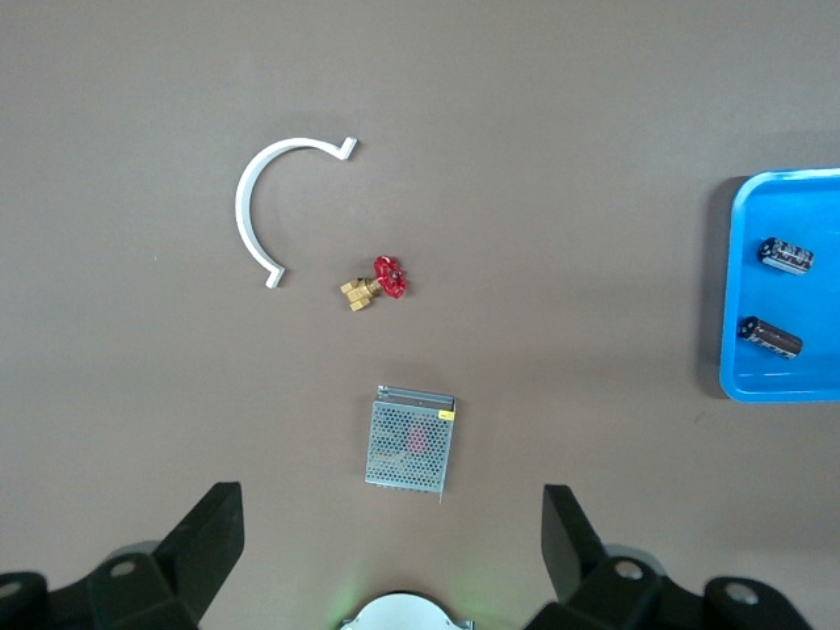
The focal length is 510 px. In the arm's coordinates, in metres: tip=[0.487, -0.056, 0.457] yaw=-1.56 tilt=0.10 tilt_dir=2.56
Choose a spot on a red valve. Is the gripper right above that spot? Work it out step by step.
Red valve: pixel (386, 268)
Spot straight below the gripper: (436, 307)
Error right in the image ≈ -0.054 m
Error up in the image ≈ 0.052 m
Image right, in the arm's axes = (cos(yaw), sin(yaw)) = (cos(-1.56), sin(-1.56)) = (0.011, -1.000)
Image up, in the arm's axes = (-sin(yaw), cos(yaw)) = (1.000, 0.011)
Move = error right × image right + error up × image up = -0.054 × (0.011, -1.000) + 0.052 × (1.000, 0.011) = (0.051, 0.055) m
Goal = tip + move = (0.487, -0.056) + (0.051, 0.055) = (0.538, -0.001) m
Distance to move = √(0.051² + 0.055²) = 0.075 m
Lined up (within 0.02 m)? 0.075 ≥ 0.02, so no
